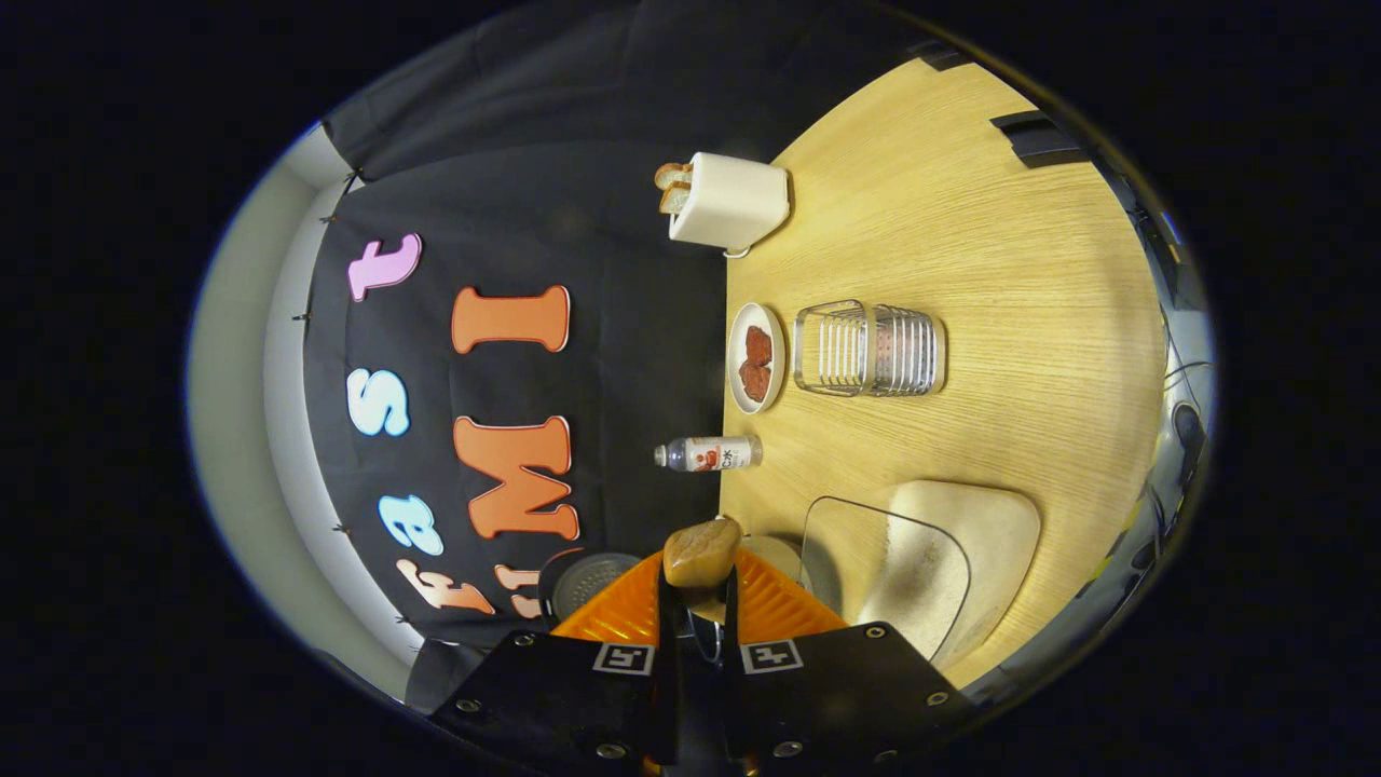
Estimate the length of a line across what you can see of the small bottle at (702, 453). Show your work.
Physical size ≈ 19.2 cm
Edges: (654, 455), (762, 452)
Apparent size = sqrt((762 - 654)^2 + (455 - 452)^2) = 108 px
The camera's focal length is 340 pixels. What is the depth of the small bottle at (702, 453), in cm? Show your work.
Depth = focal length * physical size / apparent size = 340 * 19.2 / 108 = 60.4 cm
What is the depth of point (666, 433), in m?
0.83
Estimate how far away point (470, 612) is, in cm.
75.2
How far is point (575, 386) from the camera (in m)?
0.76
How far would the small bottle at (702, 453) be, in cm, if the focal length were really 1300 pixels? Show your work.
Depth = focal length * physical size / apparent size = 1300 * 19.2 / 108 = 231.1 cm
